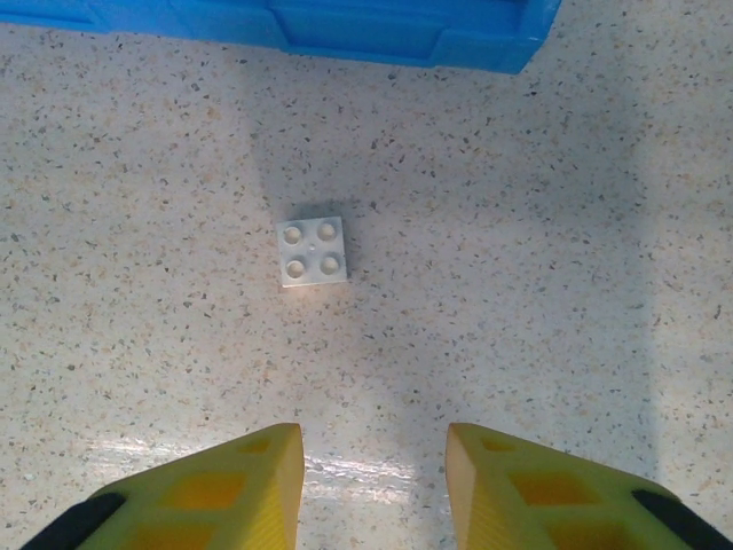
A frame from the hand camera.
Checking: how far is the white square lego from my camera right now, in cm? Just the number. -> 21.5
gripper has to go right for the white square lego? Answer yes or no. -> No
